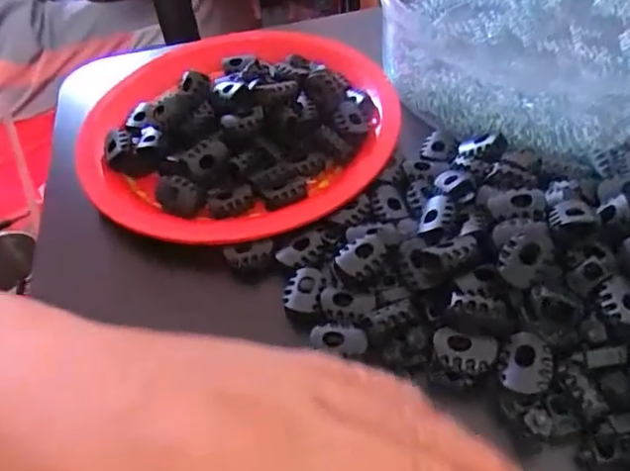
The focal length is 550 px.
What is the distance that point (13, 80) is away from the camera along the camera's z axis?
0.717 meters

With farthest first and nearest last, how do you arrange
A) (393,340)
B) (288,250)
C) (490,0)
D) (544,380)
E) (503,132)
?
(490,0), (503,132), (288,250), (393,340), (544,380)

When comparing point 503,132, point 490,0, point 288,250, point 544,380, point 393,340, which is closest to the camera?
point 544,380

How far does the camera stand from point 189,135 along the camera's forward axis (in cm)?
27.3

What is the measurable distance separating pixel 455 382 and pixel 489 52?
0.598ft

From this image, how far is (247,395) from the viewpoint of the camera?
13.1 cm

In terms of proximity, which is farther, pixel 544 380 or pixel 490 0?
pixel 490 0

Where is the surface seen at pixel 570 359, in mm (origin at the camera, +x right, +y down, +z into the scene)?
(84, 41, 183)

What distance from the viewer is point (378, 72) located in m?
0.305

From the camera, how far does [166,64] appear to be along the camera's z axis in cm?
32.9

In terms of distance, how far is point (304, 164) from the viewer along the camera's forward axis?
27.3 centimetres

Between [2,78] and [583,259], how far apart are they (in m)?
0.752

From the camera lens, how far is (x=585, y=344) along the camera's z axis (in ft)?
0.600

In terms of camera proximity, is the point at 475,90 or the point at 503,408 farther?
the point at 475,90

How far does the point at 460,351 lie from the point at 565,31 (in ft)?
0.729

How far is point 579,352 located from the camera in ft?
0.600

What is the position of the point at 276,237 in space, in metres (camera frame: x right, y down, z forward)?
(-0.017, 0.001, 0.241)

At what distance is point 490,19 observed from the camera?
0.329 meters

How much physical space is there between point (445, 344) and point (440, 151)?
107 mm

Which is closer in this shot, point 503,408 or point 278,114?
point 503,408

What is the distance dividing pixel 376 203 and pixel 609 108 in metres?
0.130

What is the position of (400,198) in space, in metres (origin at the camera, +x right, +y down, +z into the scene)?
(0.039, -0.017, 0.250)

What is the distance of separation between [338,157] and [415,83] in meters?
0.064
